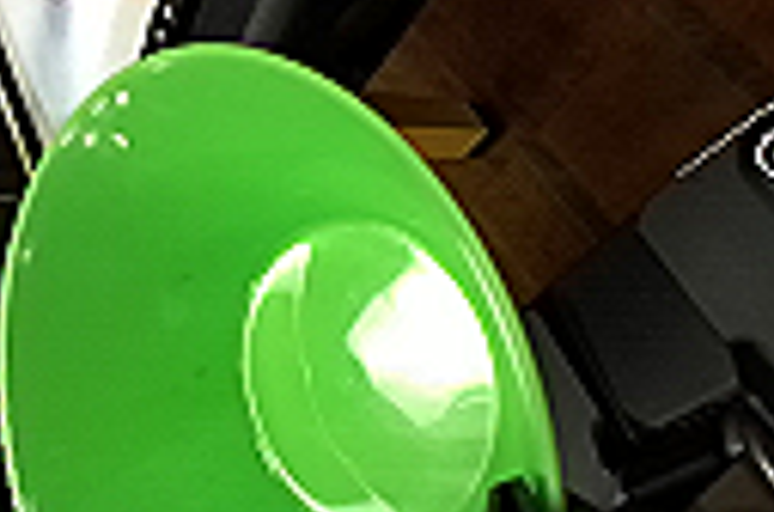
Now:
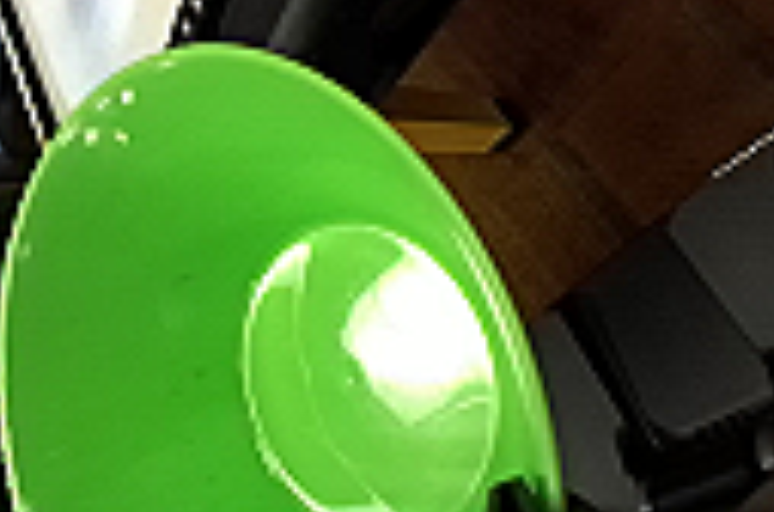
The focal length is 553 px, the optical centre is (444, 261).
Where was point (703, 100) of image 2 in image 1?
[672, 103]
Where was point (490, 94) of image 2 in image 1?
[466, 99]
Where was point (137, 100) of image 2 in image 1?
moved
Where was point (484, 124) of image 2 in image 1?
[461, 130]
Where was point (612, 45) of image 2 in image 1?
[583, 50]
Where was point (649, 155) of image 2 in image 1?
[621, 156]
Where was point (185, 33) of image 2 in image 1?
[160, 39]
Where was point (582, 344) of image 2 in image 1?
[558, 341]
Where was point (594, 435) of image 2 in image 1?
[571, 430]
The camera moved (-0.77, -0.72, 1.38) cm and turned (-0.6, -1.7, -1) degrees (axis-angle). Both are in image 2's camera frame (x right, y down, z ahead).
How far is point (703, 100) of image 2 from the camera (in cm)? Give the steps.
In image 1: (672, 103)
Lens distortion: small
Corrected for the turn = (672, 103) rotated by (0.6, 1.7, 1) degrees = (695, 99)
Parallax in x = 695 - 703 = -8 px, too small to triangulate
Depth by eye ~ 85.8 cm
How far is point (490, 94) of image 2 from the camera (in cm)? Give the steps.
In image 1: (466, 99)
Lens distortion: small
Corrected for the turn = (466, 99) rotated by (0.6, 1.7, 1) degrees = (485, 93)
Parallax in x = 485 - 490 = -5 px, too small to triangulate
Depth by eye ~ 110.5 cm
